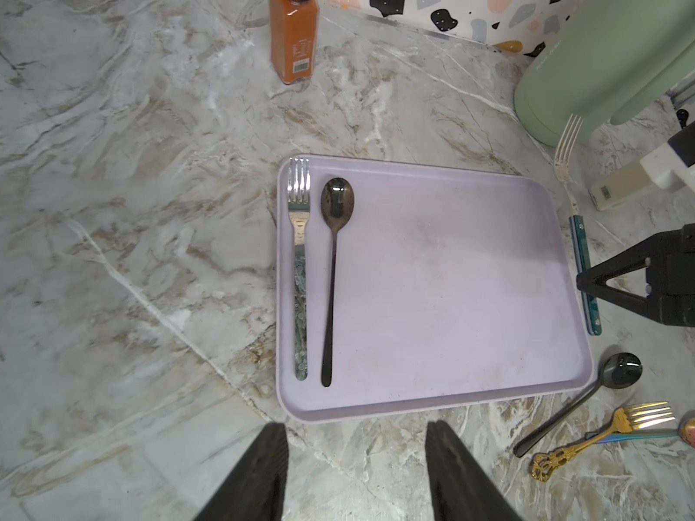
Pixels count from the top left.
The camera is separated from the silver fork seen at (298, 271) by 30.0 cm.
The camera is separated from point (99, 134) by 30.6 cm.
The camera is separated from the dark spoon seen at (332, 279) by 30.8 cm.
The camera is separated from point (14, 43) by 31.4 cm.
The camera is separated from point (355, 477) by 26.7 cm.
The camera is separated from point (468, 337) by 32.4 cm.
